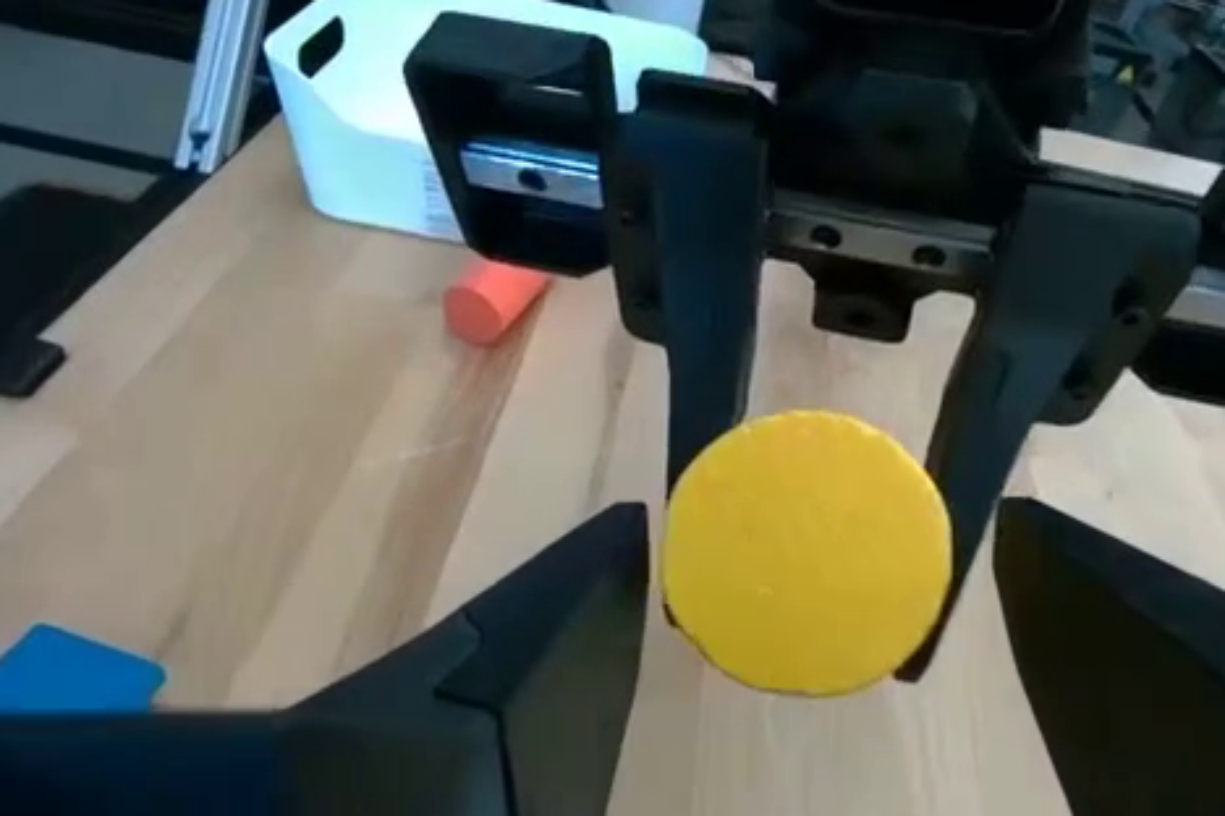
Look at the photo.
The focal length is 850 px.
How wide is the yellow block seen at [804, 537], for grasping purposes? 3.0 cm
How far do you reckon the yellow block seen at [804, 537] is from the orange cylinder seen at [490, 294]? 30.1 cm
how far away is the yellow block seen at [804, 537] from the camera in this shot 9.0 cm
